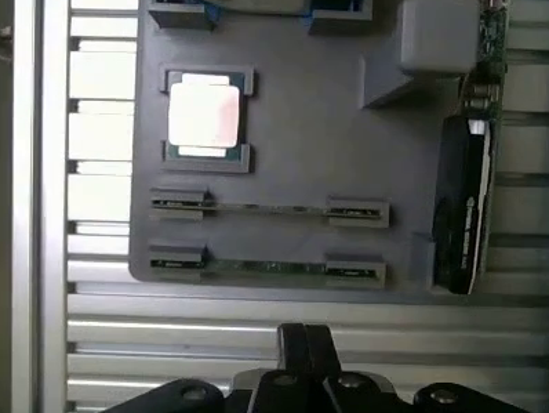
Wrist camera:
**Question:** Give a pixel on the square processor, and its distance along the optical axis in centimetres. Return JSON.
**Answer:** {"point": [203, 111], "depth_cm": 32.6}

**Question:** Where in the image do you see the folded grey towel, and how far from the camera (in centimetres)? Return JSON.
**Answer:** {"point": null, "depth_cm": null}

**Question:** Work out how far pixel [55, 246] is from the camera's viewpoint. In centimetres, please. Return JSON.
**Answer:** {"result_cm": 35.5}

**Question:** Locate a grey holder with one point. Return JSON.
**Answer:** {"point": [294, 149]}

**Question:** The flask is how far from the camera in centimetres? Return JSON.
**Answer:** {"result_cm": null}

